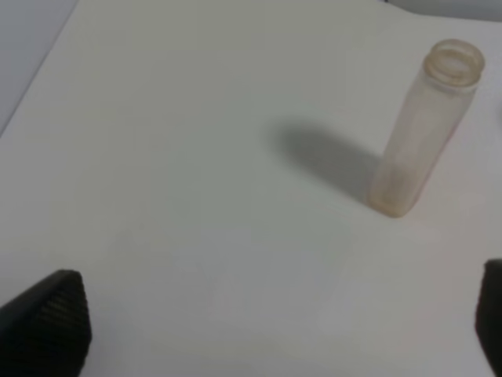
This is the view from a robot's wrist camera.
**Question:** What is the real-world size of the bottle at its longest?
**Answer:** Roughly 13.8 cm

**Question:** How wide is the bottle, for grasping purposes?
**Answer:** Roughly 3.8 cm

